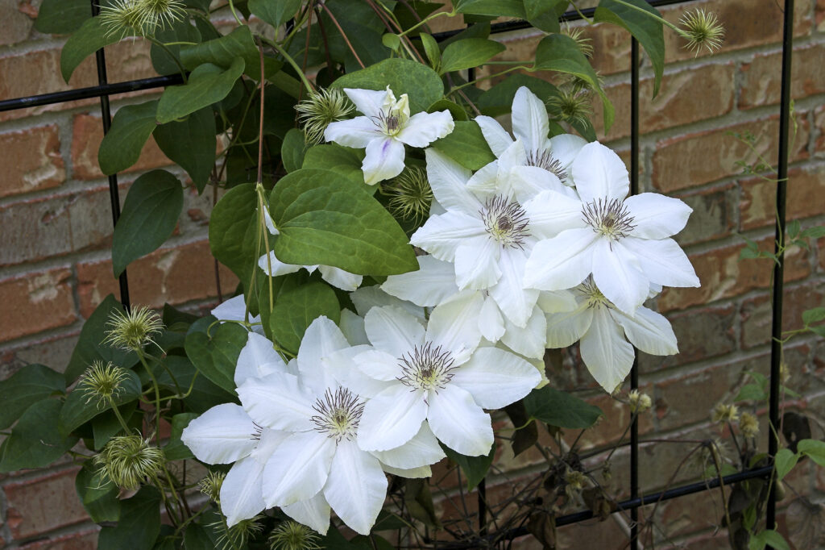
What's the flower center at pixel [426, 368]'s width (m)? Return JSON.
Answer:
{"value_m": 0.038}
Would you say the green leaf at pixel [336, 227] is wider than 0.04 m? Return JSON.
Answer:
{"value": true}
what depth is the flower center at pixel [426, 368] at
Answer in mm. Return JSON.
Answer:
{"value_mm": 983}
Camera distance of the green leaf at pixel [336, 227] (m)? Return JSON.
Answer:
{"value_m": 0.969}
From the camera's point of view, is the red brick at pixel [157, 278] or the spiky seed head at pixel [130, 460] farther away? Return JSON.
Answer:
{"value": "red brick"}
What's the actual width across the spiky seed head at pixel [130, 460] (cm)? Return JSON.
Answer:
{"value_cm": 5.6}
